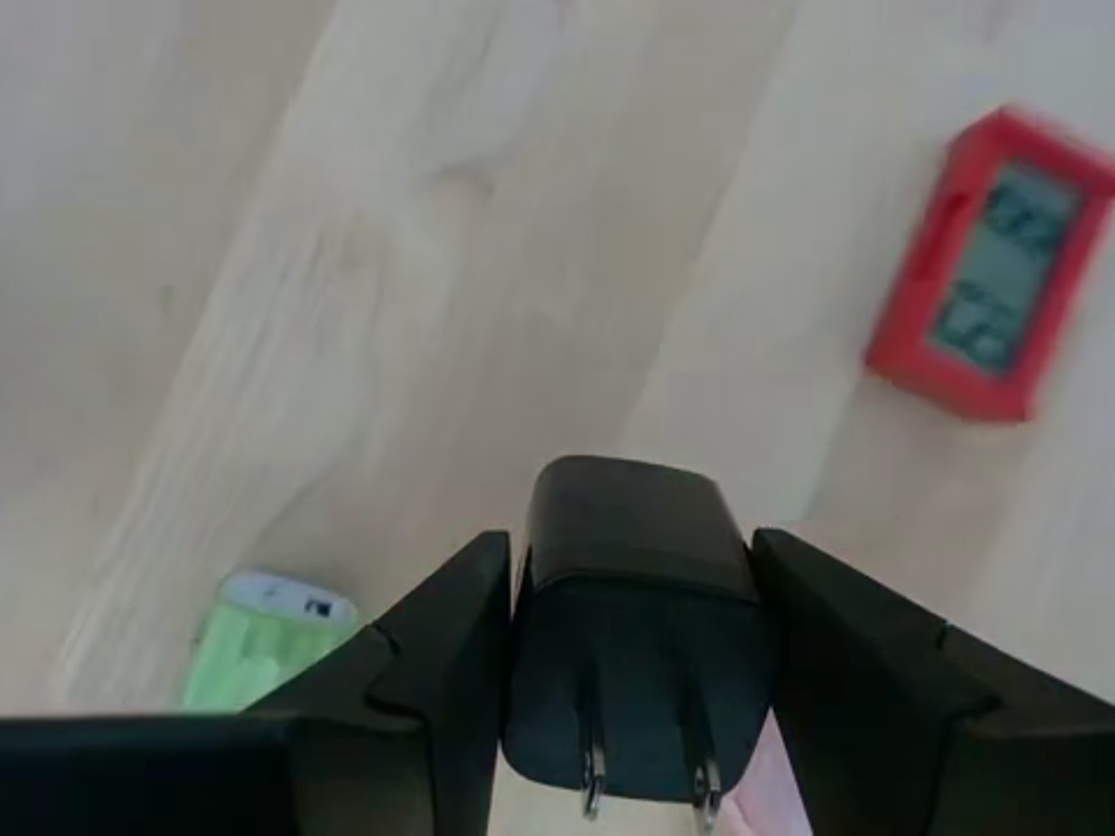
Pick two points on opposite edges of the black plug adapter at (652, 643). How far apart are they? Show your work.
True size ≈ 3.0 cm
Opposite edges: (515, 628), (773, 657)
Apparent size = sqrt((773 - 515)^2 + (657 - 628)^2) = 260 px
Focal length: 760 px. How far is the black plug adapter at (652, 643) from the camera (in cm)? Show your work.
Distance = focal length * true size / apparent size = 760 * 3.0 / 260 = 8.8 cm
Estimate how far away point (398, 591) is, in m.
0.162
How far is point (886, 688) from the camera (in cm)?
6.8
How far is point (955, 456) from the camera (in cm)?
17.5
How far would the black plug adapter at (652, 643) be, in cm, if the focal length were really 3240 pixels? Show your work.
Distance = focal length * true size / apparent size = 3240 * 3.0 / 260 = 37.4 cm
